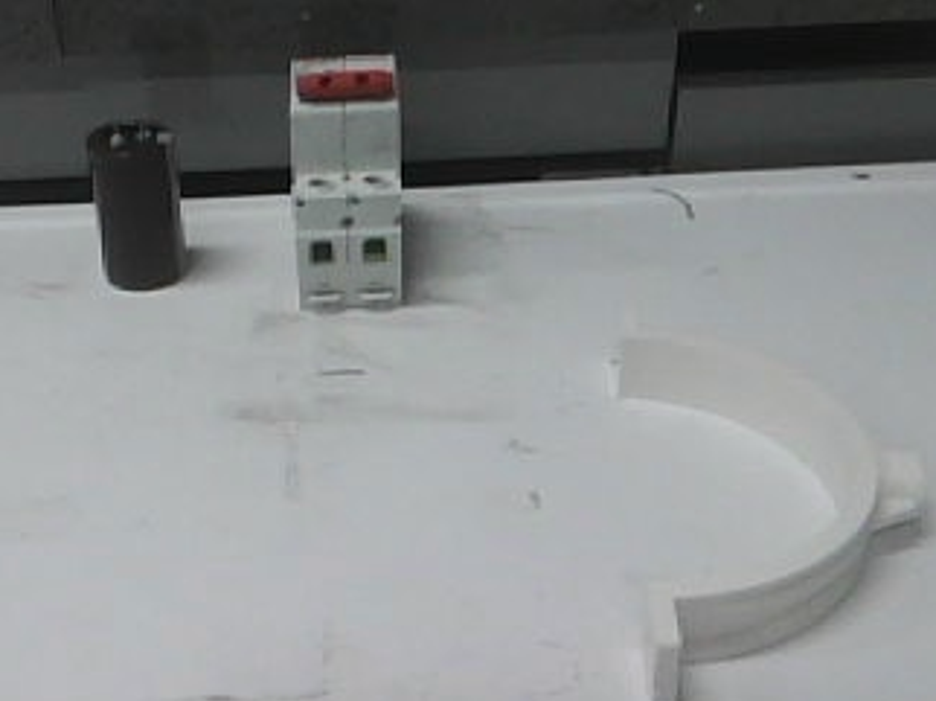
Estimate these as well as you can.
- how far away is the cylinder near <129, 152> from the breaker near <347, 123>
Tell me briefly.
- Around 74 millimeters.
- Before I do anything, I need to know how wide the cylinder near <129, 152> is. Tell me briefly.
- I'd put it at 28 millimeters.
